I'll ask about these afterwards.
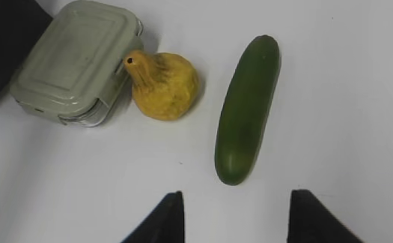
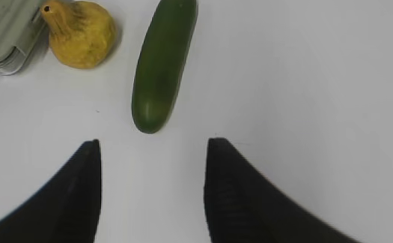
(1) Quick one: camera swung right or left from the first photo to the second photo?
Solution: right
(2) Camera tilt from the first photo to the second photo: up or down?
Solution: down
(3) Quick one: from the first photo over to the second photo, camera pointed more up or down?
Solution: down
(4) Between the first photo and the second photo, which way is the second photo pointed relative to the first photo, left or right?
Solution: right
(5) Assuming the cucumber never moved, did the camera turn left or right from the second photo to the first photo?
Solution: left
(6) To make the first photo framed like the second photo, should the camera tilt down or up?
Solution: down
